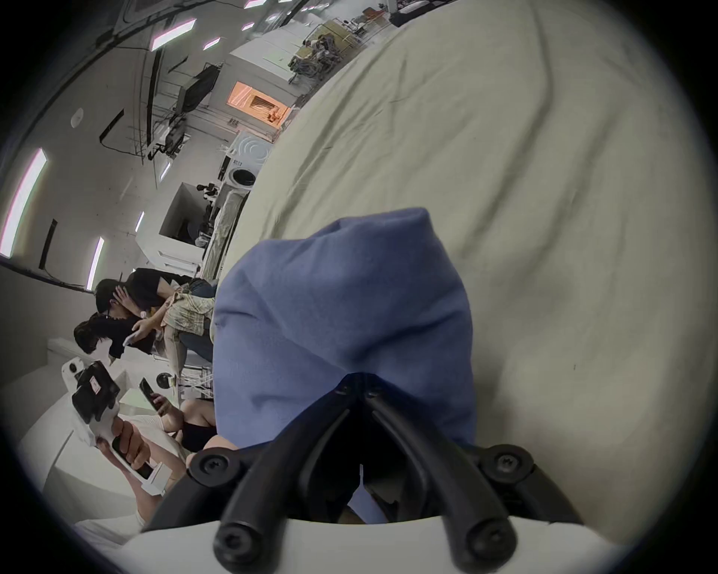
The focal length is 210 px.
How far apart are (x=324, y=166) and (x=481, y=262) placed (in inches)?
9.99

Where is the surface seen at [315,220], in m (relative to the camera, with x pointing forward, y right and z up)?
(0.229, -0.048, 0.075)

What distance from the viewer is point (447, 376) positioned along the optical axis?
0.068 meters

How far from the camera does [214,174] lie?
5.470 meters

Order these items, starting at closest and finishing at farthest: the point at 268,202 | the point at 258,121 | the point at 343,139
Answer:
the point at 343,139, the point at 268,202, the point at 258,121

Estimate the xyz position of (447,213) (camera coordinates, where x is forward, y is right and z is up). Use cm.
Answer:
(11.1, 5.1, 4.3)

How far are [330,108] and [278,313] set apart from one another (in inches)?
20.19

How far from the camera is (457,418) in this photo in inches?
2.61

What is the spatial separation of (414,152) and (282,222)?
0.754 feet

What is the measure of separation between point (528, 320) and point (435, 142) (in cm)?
13.5

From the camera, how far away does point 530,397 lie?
6.1 cm

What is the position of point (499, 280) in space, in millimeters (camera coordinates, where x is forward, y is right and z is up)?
(85, 65, 3)

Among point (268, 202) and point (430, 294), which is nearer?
point (430, 294)

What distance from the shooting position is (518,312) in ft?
0.246

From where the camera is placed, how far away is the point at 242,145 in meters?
2.085

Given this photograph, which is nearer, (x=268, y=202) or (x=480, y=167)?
(x=480, y=167)

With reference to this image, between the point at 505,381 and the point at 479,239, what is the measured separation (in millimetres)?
69

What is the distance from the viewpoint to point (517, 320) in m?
0.074

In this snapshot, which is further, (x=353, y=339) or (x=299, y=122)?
(x=299, y=122)

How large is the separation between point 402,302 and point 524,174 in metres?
0.097

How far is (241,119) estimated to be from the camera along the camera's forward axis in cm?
538.6

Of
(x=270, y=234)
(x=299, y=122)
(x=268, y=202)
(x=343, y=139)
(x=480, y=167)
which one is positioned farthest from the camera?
(x=299, y=122)

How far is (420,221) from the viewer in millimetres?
66
